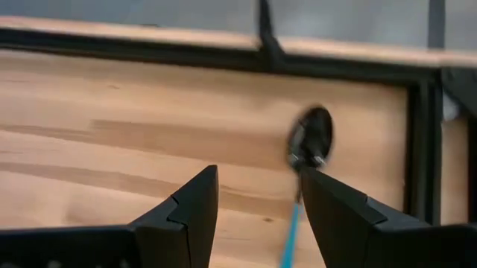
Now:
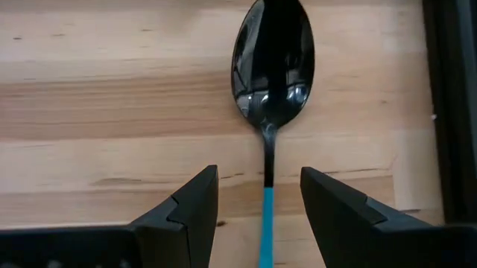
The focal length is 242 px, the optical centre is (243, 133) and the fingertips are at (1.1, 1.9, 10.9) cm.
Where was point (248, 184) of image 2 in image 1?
[286, 200]
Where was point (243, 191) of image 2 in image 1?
[282, 203]
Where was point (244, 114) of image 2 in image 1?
[291, 163]
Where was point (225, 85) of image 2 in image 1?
[281, 143]
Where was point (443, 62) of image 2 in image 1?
[413, 151]
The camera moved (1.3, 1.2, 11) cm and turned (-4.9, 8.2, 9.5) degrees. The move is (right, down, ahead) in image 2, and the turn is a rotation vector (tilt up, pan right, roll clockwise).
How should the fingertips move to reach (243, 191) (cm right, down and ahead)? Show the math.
Match in image 1: (282, 203)
Lens distortion: small, but there's too little parallax to triangulate reliably
Depth by eye ≈ 12.9 cm
Right of the camera = (x − centre x) × depth ÷ focal length = (243 − 243) × 12.9 ÷ 242 = 0.0 cm
Down from the camera = (y − centre y) × depth ÷ focal length = (191 − 133) × 12.9 ÷ 242 = 3.1 cm
From the fingertips = (right, down, depth) − fingertips = (0.0, 3.1, 12.9) − (1.1, 1.9, 10.9) = (-1.1, 1.2, 2.0) cm
Would closing now pinch that exact spot? no
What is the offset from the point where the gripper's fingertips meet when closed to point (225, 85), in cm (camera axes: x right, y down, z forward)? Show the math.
Match in image 1: (281, 143)
Lens distortion: small
Without the rotation = (281, 143) rotated by (4.9, -8.2, -9.5) degrees = (246, 119)
Parallax in y = 119 − 85 = 34 px
Pixels from centre = 119 − 133 = -14 px
Depth = (focal length × move down − pixels from centre × move ahead) ÷ parallax = (242 × 1.2 − (-14) × 11) ÷ 34 = (290.4 − (-154)) ÷ 34 = 444.4 ÷ 34 = 13.1 cm
Right of the camera = (x − centre x) × depth ÷ focal length = (225 − 243) × 13.1 ÷ 242 = -1.0 cm
Down from the camera = (y − centre y) × depth ÷ focal length = (85 − 133) × 13.1 ÷ 242 = -2.6 cm
From the fingertips = (right, down, depth) − fingertips = (-1.0, -2.6, 13.1) − (1.1, 1.9, 10.9) = (-2.1, -4.5, 2.2) cm
Would closing now pinch that exact spot? no
